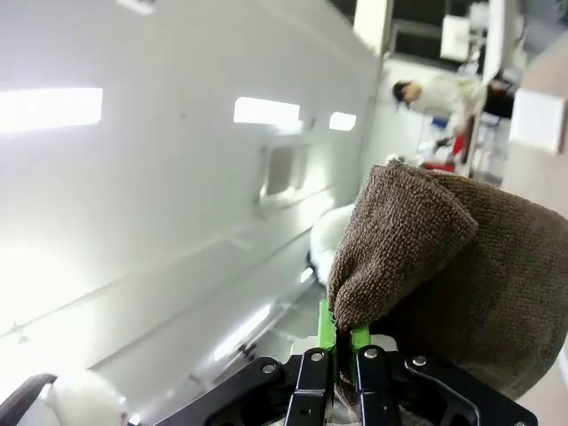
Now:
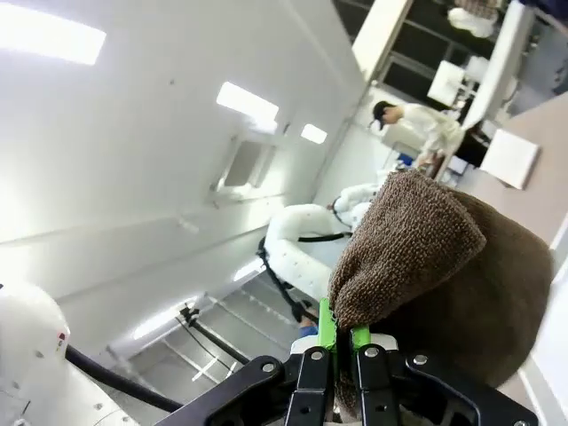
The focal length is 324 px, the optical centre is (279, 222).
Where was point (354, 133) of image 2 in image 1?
[382, 109]
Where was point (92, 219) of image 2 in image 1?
[144, 263]
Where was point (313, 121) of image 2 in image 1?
[338, 108]
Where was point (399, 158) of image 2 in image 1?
[433, 122]
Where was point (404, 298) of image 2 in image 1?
on the gripper
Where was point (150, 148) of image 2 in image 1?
[182, 182]
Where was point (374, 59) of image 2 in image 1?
[379, 34]
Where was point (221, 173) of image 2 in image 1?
[260, 185]
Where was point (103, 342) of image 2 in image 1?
[185, 371]
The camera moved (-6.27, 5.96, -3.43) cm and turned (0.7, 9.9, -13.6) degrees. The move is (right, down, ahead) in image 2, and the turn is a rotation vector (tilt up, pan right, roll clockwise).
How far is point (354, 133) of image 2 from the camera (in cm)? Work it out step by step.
In image 1: (382, 109)
Lens distortion: too large to triangulate
Depth by eye ≈ 537.2 cm
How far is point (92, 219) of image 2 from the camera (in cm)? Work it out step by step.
In image 1: (144, 263)
Lens distortion: too large to triangulate
Depth by eye ≈ 190.7 cm
